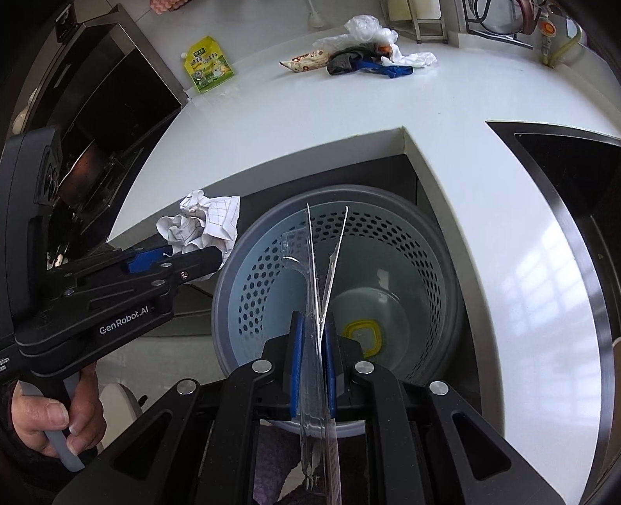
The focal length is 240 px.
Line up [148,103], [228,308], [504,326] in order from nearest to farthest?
[504,326], [228,308], [148,103]

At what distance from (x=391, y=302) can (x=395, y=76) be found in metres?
0.38

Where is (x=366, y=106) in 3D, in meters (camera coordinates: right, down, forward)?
(0.064, -0.168, 0.234)

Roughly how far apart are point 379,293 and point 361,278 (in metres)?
0.05

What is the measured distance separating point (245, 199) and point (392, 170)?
0.18 metres

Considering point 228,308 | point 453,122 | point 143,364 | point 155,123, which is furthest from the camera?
point 143,364

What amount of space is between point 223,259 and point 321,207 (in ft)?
0.54

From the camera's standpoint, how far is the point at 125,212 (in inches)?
13.26

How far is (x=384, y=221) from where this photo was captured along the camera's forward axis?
274 millimetres

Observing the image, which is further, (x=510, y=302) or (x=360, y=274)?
(x=360, y=274)

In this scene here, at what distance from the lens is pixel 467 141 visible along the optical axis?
0.549 ft

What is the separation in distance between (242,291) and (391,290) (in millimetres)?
261

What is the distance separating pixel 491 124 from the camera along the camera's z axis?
0.17 m

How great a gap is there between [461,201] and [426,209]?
0.334ft

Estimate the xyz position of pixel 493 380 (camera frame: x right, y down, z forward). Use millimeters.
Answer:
(104, 70, 91)

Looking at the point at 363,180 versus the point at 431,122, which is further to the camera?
the point at 363,180

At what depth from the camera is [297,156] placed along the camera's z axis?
233 mm

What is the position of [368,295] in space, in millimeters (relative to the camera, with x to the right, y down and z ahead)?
(113, 84, 453)

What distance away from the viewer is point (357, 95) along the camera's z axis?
255 mm

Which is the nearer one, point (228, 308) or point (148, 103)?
point (228, 308)

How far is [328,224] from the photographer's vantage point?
1.054 ft

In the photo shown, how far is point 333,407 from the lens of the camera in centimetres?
6.1

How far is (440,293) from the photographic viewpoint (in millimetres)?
214
